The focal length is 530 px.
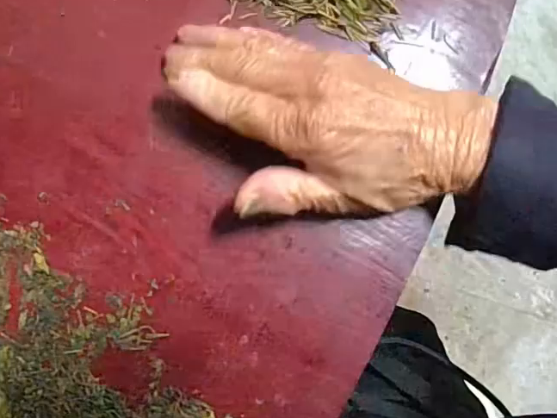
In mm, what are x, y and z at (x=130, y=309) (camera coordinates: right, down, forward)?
(-76, 52, 264)

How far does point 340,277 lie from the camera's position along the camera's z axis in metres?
0.276

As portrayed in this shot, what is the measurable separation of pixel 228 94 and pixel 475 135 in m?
0.118

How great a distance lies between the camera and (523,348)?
0.880 metres

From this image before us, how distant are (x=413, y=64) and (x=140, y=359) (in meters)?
0.221

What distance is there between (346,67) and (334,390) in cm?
16.6

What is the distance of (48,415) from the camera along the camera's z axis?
24.6 centimetres

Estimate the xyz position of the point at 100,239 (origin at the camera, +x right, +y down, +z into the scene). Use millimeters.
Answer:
(-92, 15, 265)

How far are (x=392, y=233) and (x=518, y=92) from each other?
0.103 metres

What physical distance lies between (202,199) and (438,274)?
68.4 cm

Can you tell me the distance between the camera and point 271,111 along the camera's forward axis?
0.770 ft

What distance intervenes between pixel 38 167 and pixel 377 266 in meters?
0.190

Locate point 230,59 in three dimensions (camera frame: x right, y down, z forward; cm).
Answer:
(-2.2, -7.2, 24.6)

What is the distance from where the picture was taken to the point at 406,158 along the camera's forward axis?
239 mm

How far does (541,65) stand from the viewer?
928 mm

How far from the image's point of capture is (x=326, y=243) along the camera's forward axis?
27.7 cm

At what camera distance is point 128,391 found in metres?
0.259

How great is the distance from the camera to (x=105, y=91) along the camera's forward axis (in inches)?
10.78
